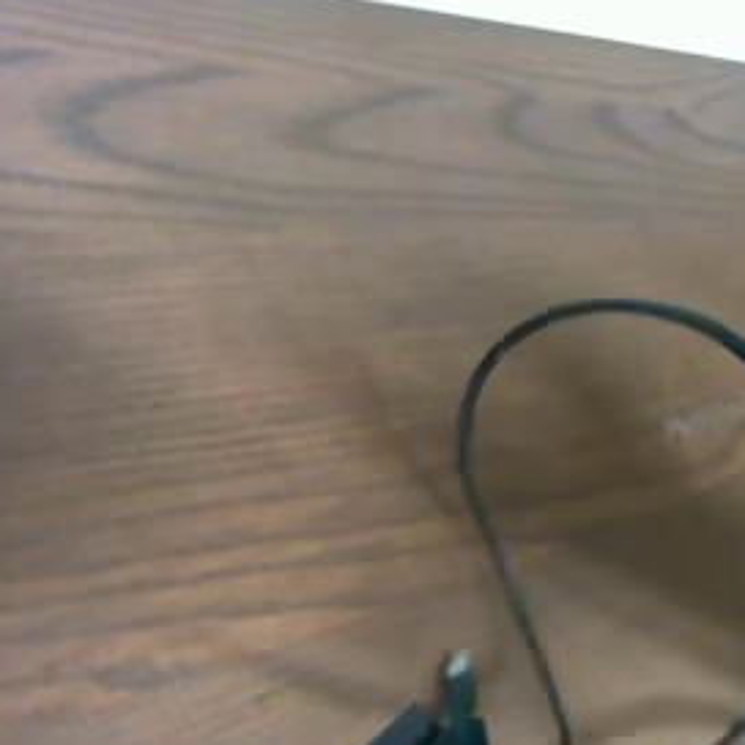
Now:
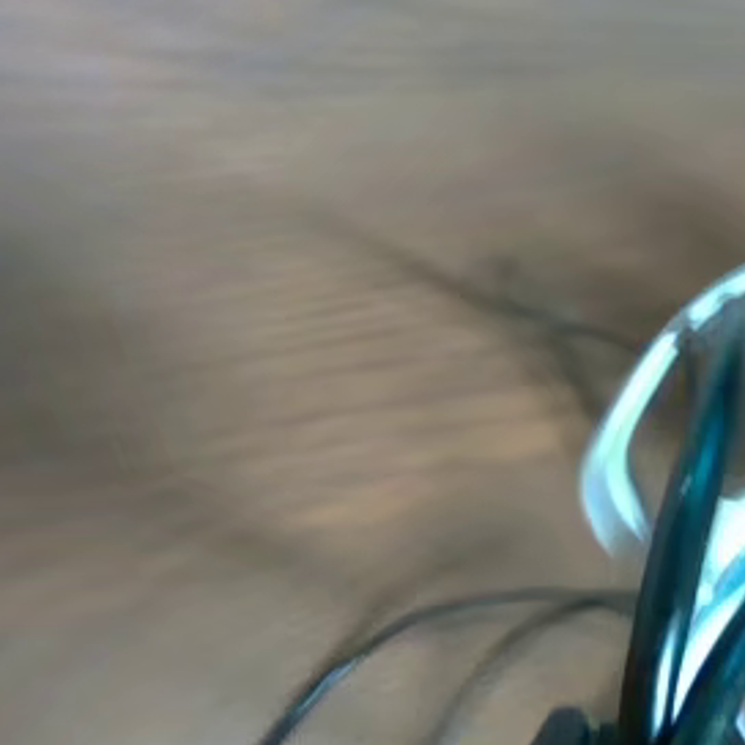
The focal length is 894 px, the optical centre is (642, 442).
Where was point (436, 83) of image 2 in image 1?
[366, 221]
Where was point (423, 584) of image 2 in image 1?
[317, 716]
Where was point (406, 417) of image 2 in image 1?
[312, 546]
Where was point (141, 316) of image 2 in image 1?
[50, 438]
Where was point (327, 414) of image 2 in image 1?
[232, 542]
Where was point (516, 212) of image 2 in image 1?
[435, 347]
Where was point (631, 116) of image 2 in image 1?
[550, 259]
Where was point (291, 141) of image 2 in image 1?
[219, 271]
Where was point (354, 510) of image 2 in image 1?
[252, 639]
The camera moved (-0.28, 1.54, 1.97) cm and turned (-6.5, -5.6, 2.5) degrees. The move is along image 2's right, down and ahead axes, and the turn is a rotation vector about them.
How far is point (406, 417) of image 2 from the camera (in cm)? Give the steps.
Match in image 1: (312, 546)
Lens distortion: small
Corrected for the turn = (312, 546) rotated by (6.5, 5.6, -2.5) degrees = (413, 454)
Parallax in y = 454 − 417 = 37 px
Pixels from centre = 454 − 442 = 12 px
Depth = (focal length × move down − pixels from centre × move ahead) ÷ parallax = (894 × 1.54 − 12 × 1.97) ÷ 37 = (1376.76 − 23.64) ÷ 37 = 1353.12 ÷ 37 = 36.6 cm
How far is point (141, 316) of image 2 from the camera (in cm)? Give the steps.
Match in image 1: (50, 438)
Lens distortion: too large to triangulate
Estimated depth ≈ 32.4 cm
